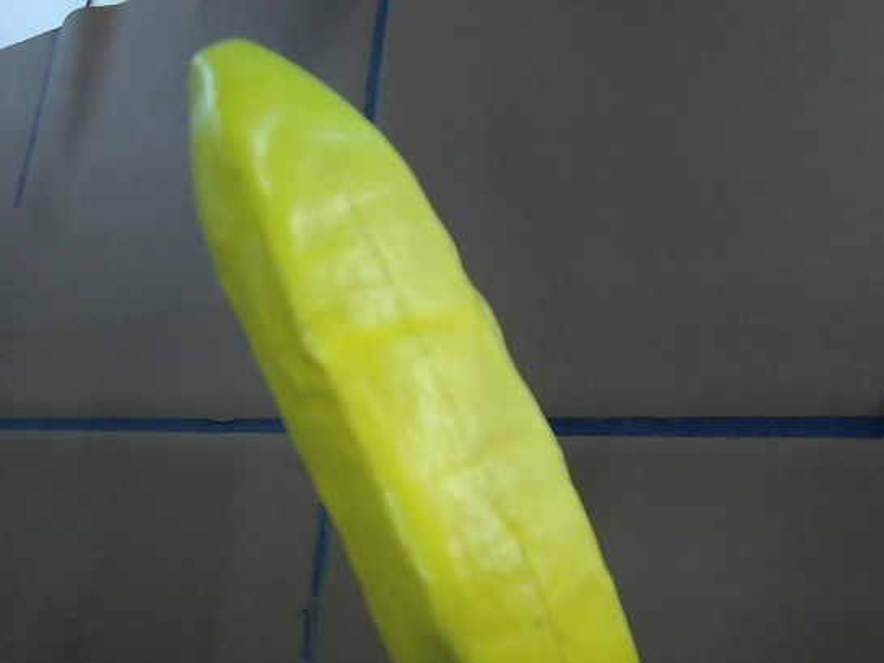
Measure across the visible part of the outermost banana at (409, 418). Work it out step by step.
True span ~ 4.2 cm
Opposite edges: (307, 465), (515, 371)
Span in the image = sqrt((515 - 307)**2 + (465 - 371)**2) = 228 px
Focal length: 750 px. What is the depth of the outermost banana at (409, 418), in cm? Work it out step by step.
Depth = focal length * true span / span in the image = 750 * 4.2 / 228 = 13.8 cm
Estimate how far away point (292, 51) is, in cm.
57.4
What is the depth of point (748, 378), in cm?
36.6
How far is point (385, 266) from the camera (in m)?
0.14
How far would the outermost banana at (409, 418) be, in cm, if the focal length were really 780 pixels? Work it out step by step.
Depth = focal length * true span / span in the image = 780 * 4.2 / 228 = 14.4 cm
